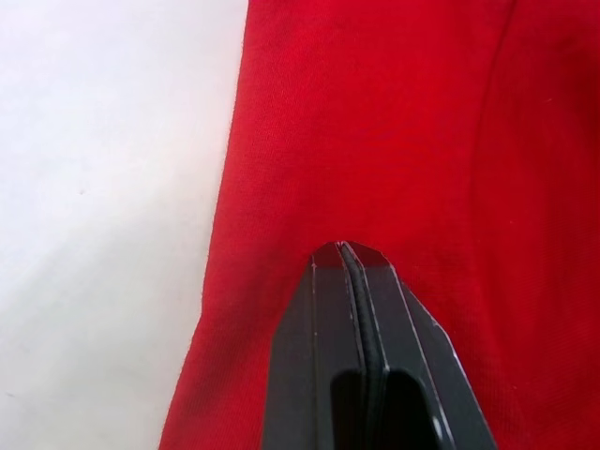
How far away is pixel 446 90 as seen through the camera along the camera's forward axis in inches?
4.37

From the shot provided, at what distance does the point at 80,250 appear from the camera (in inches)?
4.22

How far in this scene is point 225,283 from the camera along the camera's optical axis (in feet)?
0.301

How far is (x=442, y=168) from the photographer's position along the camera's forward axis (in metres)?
0.103

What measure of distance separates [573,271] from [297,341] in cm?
7.4

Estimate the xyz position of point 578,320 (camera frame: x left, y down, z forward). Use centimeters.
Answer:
(-6.6, 2.3, 8.5)

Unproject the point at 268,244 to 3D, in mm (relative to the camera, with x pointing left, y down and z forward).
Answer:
(8, 5, 94)

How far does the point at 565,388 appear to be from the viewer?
0.080m

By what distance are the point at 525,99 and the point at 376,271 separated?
0.261 ft

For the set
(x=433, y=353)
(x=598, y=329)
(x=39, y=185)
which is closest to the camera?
(x=433, y=353)

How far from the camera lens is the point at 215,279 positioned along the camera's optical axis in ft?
0.307

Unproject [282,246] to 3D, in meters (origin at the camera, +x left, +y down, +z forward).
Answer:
(0.004, 0.006, 0.094)

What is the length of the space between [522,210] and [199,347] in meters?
0.091

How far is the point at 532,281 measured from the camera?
91 mm

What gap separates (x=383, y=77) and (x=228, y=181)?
57 mm

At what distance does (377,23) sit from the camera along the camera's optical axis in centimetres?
11.7

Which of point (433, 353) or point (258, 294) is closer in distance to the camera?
point (433, 353)

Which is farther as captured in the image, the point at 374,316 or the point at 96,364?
the point at 96,364

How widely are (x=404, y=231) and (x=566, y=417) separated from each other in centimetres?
5.3

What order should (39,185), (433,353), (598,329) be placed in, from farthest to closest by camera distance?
(39,185) → (598,329) → (433,353)

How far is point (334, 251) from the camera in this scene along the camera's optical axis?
8.2 cm

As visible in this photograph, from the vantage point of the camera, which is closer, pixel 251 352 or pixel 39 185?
pixel 251 352

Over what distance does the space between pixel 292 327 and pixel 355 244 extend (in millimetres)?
28
